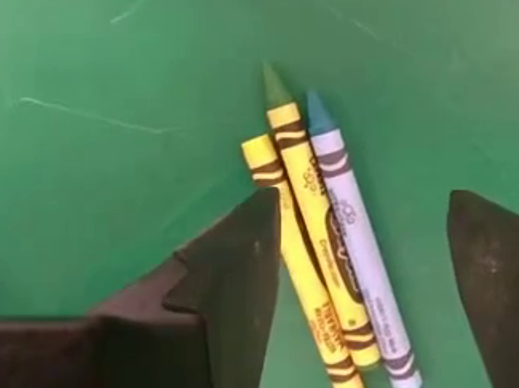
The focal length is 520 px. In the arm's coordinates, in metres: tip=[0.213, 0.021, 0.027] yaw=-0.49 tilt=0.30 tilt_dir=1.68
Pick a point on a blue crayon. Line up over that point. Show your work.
Blue crayon: pixel (326, 139)
Where the gripper would land: (378, 175)
Gap right in the picture ≈ -0.013 m
Gap up in the picture ≈ 0.010 m
Picture right, in the arm's axes = (cos(yaw), sin(yaw)) = (cos(-0.49), sin(-0.49)) = (0.882, -0.471)
Picture up, in the arm's axes = (-sin(yaw), cos(yaw)) = (0.471, 0.882)
Move = gap right · picture right + gap up · picture up = -0.013 · (0.882, -0.471) + 0.010 · (0.471, 0.882) = (-0.007, 0.015) m
Target = tip + move = (0.213, 0.021) + (-0.007, 0.015) = (0.206, 0.036) m
Distance to move = √((-0.007)² + 0.015²) = 0.017 m
Lined up to begin with (within 0.02 m)? 0.017 < 0.02, so yes
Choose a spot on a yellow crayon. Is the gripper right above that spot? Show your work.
Yellow crayon: pixel (259, 150)
Where the gripper would land: (378, 175)
Gap right in the picture ≈ -0.032 m
Gap up in the picture ≈ 0.007 m
Picture right, in the arm's axes = (cos(yaw), sin(yaw)) = (cos(-0.49), sin(-0.49)) = (0.882, -0.471)
Picture up, in the arm's axes = (-sin(yaw), cos(yaw)) = (0.471, 0.882)
Move = gap right · picture right + gap up · picture up = -0.032 · (0.882, -0.471) + 0.007 · (0.471, 0.882) = (-0.025, 0.021) m
Target = tip + move = (0.213, 0.021) + (-0.025, 0.021) = (0.188, 0.042) m
Distance to move = √((-0.025)² + 0.021²) = 0.033 m
Lined up (within 0.02 m)? 0.033 ≥ 0.02, so no
